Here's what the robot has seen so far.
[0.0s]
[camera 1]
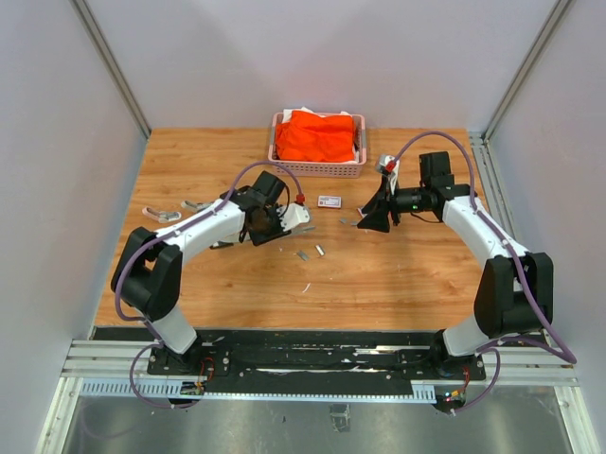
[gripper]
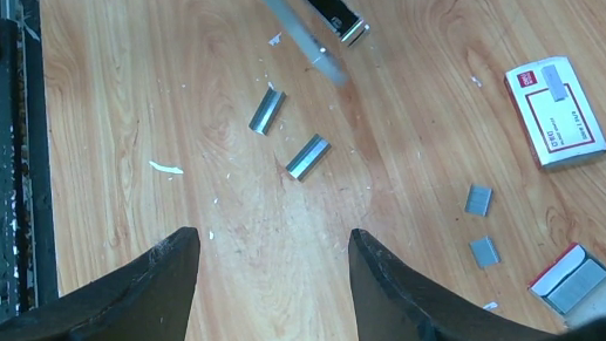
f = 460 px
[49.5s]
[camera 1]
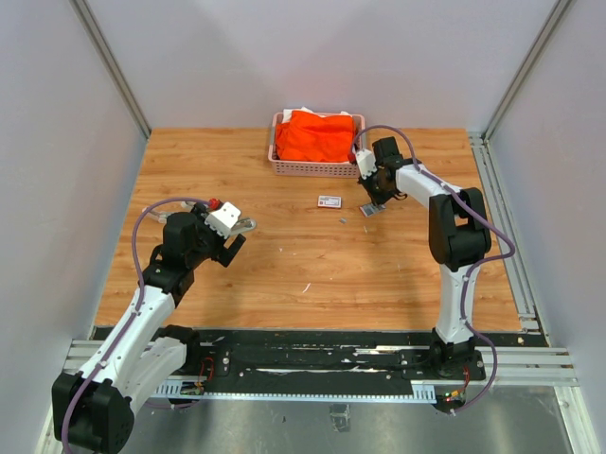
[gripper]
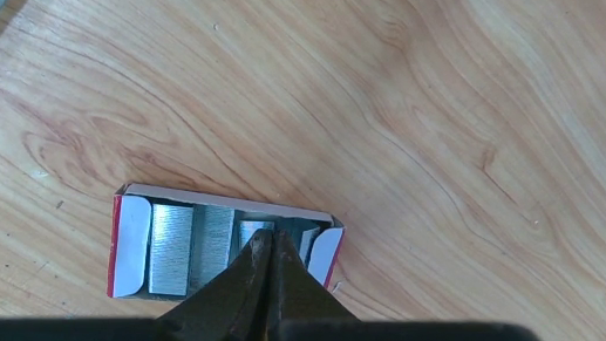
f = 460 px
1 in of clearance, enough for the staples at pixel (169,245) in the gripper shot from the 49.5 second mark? yes
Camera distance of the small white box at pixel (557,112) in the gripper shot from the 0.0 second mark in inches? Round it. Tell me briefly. Depth: 11 in.
